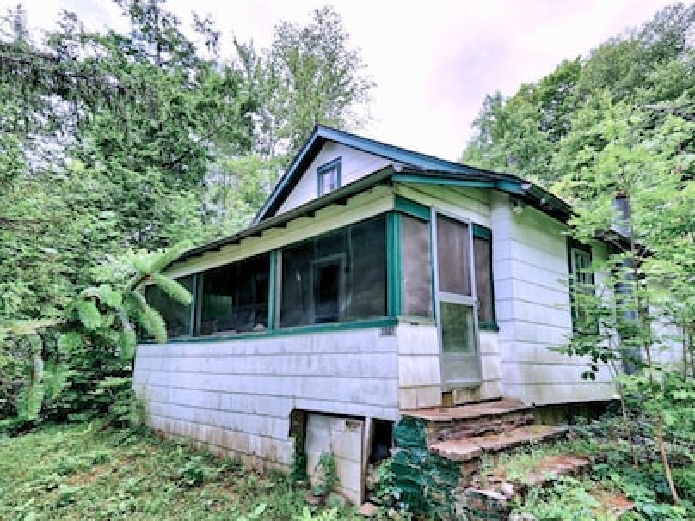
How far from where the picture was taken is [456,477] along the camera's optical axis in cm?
337

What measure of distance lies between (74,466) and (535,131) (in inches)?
809

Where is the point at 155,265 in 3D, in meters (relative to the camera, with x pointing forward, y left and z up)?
(1.58, 0.73, -0.03)

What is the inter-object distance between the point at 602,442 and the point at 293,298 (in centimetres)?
426

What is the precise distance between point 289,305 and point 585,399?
184 inches

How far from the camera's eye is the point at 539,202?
5.41 meters

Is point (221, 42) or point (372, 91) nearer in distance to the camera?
point (221, 42)

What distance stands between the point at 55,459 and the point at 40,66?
5.88 metres

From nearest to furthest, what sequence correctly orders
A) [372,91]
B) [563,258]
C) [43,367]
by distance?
[43,367]
[563,258]
[372,91]

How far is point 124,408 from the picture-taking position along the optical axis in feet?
28.0

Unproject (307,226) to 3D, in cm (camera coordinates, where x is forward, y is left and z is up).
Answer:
(552, 53, 44)

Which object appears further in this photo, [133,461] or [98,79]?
[133,461]

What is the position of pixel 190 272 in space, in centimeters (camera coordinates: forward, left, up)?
(792, 300, -26)

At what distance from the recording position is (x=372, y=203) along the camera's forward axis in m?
4.67

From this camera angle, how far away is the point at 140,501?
469cm

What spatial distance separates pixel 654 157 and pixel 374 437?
397cm

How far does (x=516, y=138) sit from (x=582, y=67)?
18.1 feet

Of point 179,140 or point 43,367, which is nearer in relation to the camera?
point 43,367

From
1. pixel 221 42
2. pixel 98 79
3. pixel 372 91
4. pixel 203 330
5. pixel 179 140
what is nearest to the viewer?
pixel 98 79

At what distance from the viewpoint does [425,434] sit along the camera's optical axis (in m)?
3.66

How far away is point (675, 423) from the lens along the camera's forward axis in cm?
376

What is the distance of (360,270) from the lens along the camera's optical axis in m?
4.73

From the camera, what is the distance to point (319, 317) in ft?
16.9
